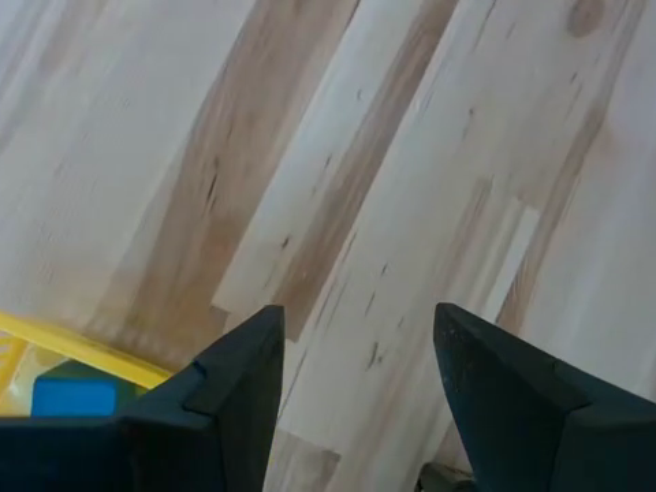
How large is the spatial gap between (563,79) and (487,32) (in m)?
0.049

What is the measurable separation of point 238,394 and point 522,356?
0.159ft

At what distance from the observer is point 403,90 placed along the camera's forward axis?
220mm

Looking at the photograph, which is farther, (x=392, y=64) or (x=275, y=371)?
(x=392, y=64)

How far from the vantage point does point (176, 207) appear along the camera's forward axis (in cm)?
20.2

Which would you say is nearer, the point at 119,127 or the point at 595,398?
the point at 595,398

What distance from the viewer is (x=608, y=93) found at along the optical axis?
0.239 meters

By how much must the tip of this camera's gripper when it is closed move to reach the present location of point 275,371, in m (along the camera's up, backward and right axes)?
(-0.006, 0.019, -0.020)

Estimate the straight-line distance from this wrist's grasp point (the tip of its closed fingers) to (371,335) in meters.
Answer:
0.110

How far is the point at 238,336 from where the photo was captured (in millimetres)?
85

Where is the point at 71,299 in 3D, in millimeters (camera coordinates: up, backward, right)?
(-24, -194, -114)

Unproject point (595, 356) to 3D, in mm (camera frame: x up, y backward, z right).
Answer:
(-59, -235, 143)

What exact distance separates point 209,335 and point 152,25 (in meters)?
0.144

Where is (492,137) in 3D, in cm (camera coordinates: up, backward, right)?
(5.6, -22.7, 8.4)

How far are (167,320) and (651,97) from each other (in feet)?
0.917

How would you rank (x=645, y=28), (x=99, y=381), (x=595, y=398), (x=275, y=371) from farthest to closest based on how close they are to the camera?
(x=645, y=28), (x=99, y=381), (x=275, y=371), (x=595, y=398)

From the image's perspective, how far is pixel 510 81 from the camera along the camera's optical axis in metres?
0.229

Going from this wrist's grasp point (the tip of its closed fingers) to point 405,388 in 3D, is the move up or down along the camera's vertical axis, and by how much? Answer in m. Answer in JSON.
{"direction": "down", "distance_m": 0.051}

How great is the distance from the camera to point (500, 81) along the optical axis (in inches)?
8.99

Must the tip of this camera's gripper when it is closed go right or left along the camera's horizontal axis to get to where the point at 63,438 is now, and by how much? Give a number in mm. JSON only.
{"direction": "left", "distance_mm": 30}

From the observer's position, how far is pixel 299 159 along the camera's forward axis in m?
0.211

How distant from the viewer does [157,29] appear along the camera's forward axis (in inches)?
7.92

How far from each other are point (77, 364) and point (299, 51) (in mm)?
174

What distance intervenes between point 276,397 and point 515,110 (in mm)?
202

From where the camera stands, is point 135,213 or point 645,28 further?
point 645,28

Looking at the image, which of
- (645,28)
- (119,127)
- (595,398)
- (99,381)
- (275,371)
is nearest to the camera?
(595,398)

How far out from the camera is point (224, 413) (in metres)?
0.060
